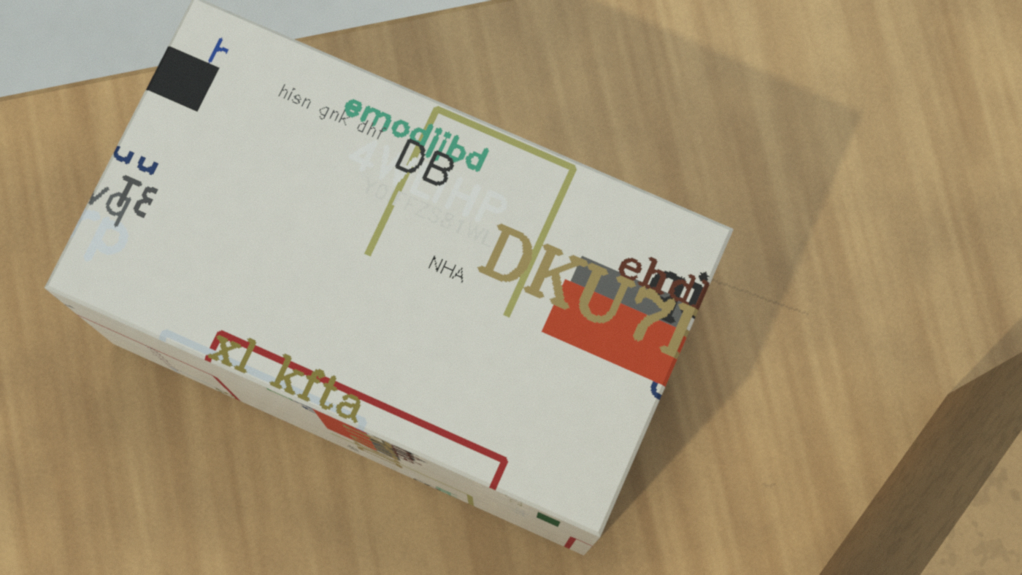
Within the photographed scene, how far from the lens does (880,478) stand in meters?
0.43

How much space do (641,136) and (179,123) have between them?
12.7 centimetres

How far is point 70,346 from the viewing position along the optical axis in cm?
43.9

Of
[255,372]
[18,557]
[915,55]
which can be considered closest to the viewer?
[255,372]

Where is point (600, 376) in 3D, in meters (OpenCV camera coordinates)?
(0.019, 0.019, 0.368)

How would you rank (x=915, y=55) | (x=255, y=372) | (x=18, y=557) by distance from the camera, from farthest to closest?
(x=915, y=55)
(x=18, y=557)
(x=255, y=372)

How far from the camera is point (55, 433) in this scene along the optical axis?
43.5cm

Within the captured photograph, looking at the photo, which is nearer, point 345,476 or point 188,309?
point 188,309

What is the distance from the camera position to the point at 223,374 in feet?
1.26

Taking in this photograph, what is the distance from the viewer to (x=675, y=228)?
37.4 centimetres

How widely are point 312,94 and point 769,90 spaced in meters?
0.13

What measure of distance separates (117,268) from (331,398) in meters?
0.05

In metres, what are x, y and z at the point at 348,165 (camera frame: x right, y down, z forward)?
(-0.034, -0.026, 0.376)

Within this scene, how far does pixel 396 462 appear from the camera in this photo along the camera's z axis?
1.330 ft

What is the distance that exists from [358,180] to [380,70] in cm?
8.5

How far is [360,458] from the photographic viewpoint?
1.424ft

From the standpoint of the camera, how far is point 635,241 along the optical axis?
37.3 cm

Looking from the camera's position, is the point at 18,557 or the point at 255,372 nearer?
the point at 255,372

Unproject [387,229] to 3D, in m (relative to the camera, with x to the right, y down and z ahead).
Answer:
(-0.026, -0.012, 0.373)

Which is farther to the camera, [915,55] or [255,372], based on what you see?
[915,55]

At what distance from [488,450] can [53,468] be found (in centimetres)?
12.7

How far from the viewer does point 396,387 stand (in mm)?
367

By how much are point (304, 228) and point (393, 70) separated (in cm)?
9.3
